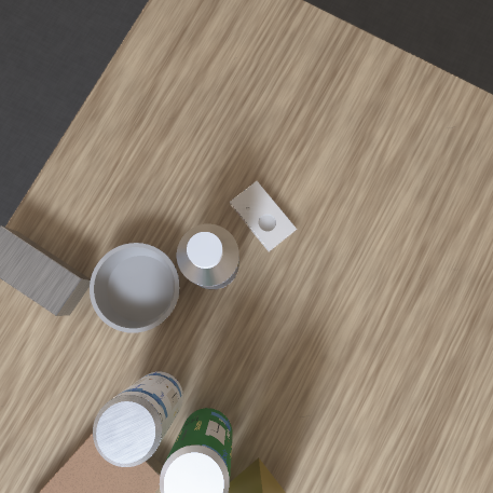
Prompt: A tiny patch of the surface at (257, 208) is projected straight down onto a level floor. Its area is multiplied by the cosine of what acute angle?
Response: 1 degree

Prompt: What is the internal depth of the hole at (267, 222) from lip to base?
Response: 0.007 m

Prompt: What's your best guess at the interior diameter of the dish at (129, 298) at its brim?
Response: 0.083 m

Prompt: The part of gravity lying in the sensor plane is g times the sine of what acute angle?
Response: 8 degrees

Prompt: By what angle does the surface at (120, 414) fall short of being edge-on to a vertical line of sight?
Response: 90 degrees

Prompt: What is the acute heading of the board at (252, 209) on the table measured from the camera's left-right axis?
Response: 51 degrees

